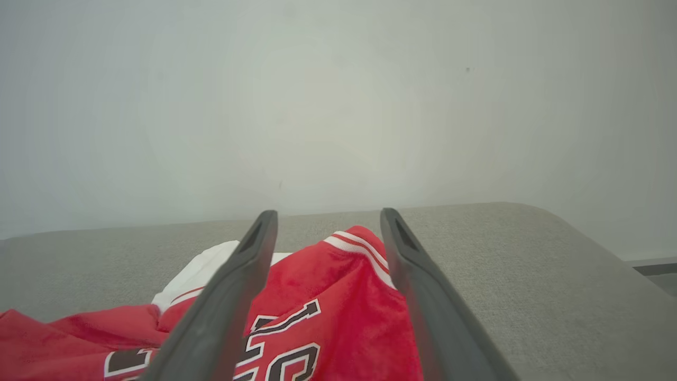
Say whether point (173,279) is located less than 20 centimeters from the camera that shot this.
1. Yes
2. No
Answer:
2
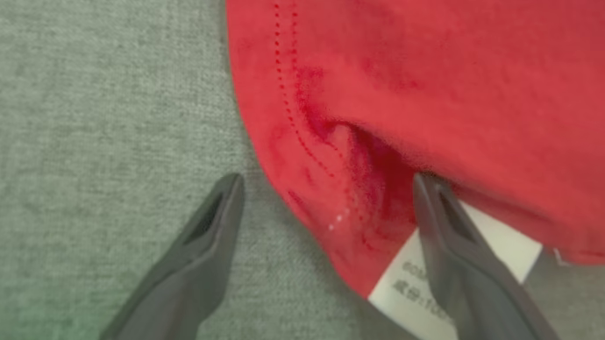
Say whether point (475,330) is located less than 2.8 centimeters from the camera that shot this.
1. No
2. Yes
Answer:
1
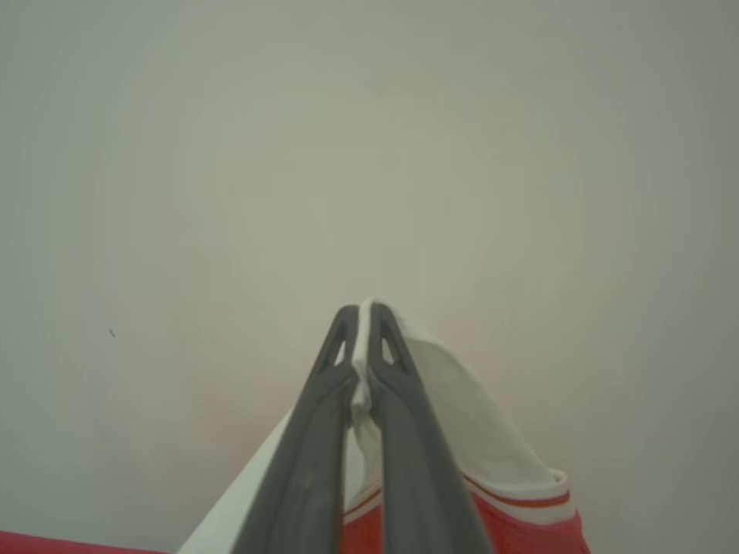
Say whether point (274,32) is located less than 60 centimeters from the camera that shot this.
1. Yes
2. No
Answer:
1
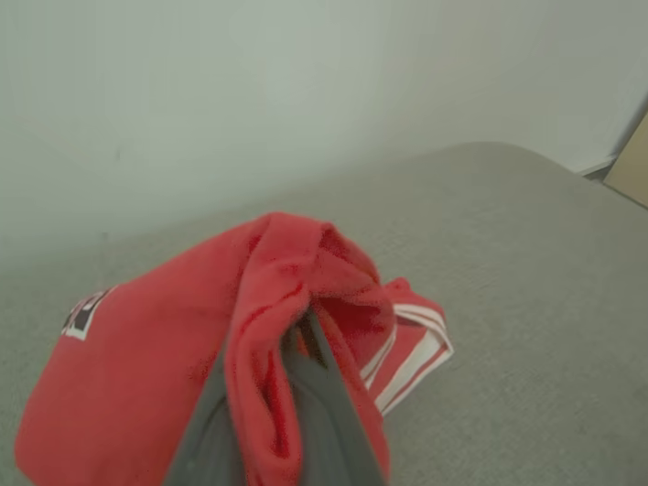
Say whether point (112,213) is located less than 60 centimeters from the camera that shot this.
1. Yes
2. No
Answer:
1
